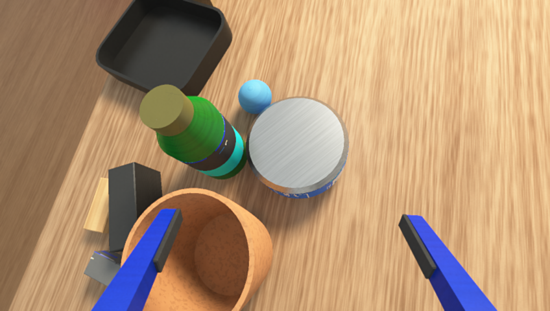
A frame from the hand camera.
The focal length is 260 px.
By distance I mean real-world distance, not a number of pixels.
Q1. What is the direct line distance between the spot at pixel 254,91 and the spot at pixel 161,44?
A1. About 160 millimetres

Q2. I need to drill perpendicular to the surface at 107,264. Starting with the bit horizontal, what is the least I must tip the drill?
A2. About 89 deg

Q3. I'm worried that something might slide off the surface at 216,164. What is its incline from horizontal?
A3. About 90 deg

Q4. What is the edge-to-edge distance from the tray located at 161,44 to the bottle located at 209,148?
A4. About 51 millimetres

